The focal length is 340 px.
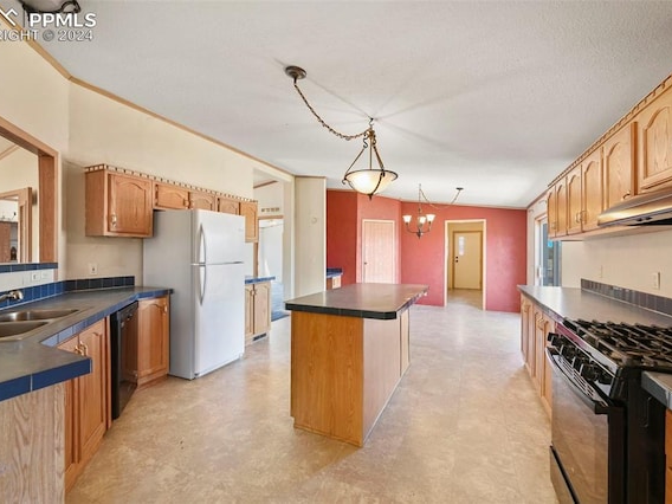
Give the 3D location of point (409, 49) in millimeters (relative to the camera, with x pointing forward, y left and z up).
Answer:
(2045, -443, 1226)

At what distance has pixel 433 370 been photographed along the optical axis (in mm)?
3575

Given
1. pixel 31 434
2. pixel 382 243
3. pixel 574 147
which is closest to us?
pixel 31 434

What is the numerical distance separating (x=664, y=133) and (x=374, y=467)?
231cm

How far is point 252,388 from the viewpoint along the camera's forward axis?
3.02m

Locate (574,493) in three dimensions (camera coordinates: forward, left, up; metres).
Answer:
(1.48, -1.03, -1.05)

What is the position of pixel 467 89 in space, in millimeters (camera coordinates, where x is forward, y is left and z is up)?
(2489, -961, 1190)

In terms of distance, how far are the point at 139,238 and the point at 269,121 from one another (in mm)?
1748

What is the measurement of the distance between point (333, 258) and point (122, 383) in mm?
4898

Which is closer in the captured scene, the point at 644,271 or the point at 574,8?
the point at 574,8

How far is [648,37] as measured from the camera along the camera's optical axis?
184 cm

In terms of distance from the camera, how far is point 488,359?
4.00 m

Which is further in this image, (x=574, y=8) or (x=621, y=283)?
(x=621, y=283)

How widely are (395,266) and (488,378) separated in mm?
4476

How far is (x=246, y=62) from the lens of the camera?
2256 mm

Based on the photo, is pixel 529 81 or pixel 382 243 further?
pixel 382 243

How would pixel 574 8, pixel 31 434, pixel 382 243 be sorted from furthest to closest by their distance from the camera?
pixel 382 243 > pixel 574 8 > pixel 31 434

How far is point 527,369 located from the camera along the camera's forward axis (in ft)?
11.6

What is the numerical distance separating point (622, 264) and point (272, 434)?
2950 mm

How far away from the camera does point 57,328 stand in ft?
5.15

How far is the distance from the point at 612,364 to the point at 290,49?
2271 millimetres

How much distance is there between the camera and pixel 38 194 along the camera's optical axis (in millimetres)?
2589

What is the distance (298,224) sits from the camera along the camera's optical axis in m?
6.11
